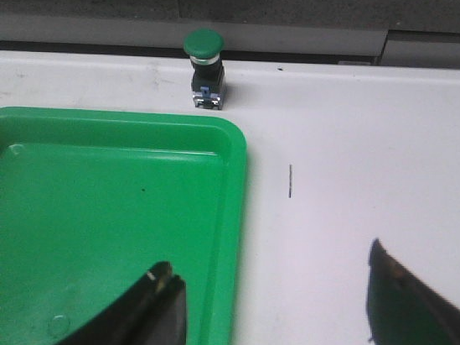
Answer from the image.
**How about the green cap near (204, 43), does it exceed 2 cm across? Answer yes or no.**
yes

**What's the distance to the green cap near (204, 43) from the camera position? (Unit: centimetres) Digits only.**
38.8

